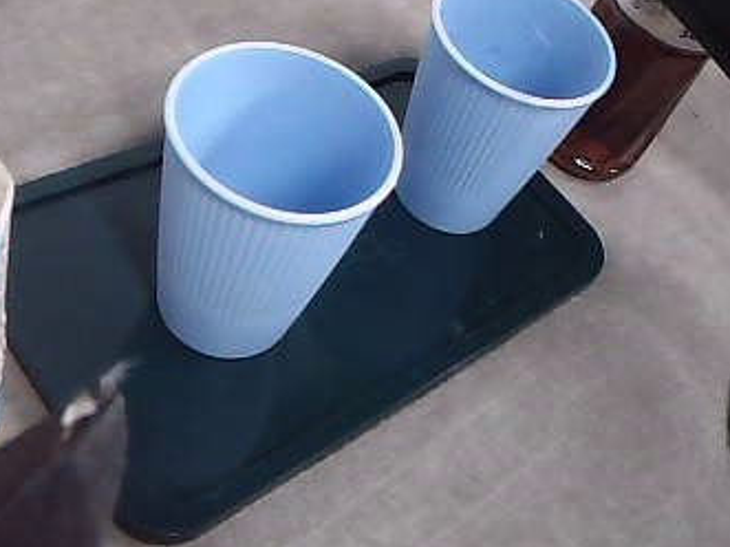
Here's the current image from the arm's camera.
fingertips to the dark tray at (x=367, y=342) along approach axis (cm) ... 27.1
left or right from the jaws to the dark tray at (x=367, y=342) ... left
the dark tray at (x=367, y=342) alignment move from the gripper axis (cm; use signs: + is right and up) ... [-2.8, -14.9]
